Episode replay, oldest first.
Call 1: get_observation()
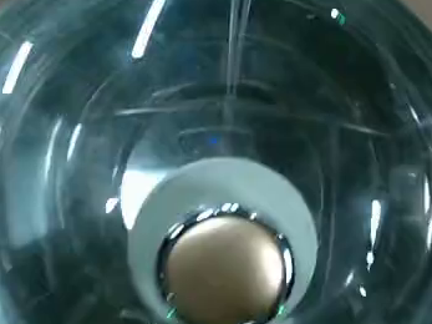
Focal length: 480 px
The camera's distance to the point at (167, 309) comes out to 15cm.
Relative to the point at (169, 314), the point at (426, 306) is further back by 7cm.
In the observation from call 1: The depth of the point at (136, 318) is 25cm.
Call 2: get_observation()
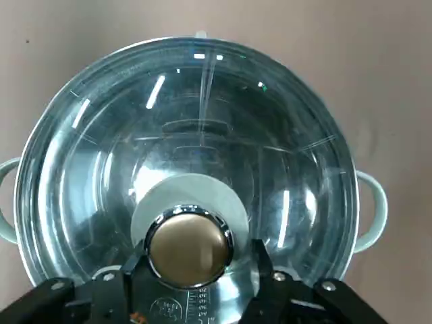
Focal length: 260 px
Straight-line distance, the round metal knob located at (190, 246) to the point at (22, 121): 29cm.
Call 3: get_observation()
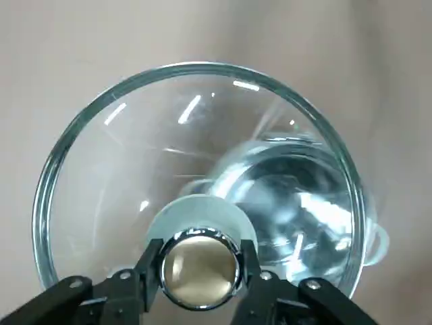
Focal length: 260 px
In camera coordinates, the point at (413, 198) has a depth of 50cm.
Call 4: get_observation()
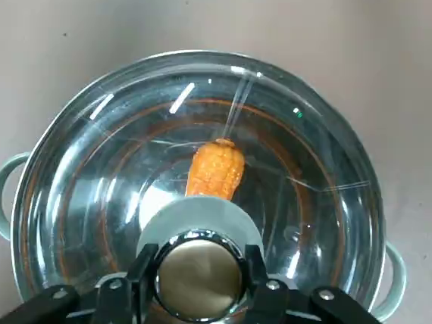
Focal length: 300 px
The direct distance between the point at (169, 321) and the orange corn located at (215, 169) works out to 11cm.
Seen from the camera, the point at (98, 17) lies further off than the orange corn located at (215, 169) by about 10cm.
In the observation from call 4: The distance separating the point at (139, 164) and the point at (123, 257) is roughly 7cm.
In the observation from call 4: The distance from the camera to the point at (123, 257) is 22cm.
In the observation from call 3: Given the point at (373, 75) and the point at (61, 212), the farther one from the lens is the point at (373, 75).
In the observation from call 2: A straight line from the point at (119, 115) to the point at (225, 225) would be 12cm long.
